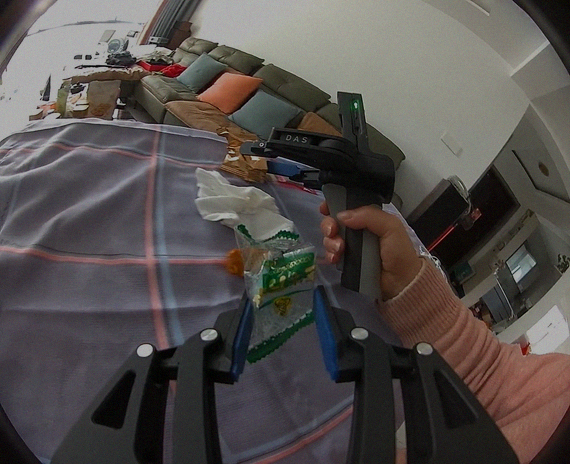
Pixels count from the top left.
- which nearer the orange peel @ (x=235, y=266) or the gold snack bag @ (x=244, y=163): The orange peel.
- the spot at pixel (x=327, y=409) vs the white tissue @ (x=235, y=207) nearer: The spot at pixel (x=327, y=409).
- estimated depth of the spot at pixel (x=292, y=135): 18.7cm.
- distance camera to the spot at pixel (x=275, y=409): 11.5cm.
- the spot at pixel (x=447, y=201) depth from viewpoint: 119.4cm.
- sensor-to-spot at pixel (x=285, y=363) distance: 14.5cm.
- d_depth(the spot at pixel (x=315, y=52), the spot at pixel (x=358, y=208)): 115.4cm.
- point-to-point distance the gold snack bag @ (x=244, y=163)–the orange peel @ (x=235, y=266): 14.6cm.
